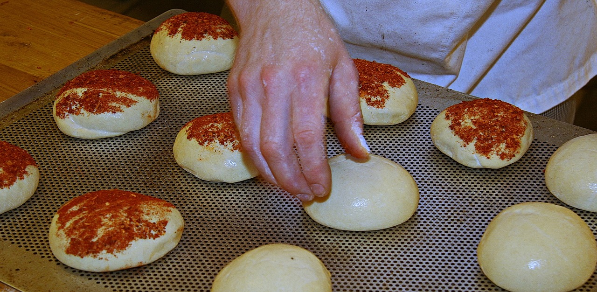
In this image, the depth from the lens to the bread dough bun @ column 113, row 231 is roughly 0.58 m.
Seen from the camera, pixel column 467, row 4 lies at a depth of 0.69 m.
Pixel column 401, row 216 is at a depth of 0.61 m.
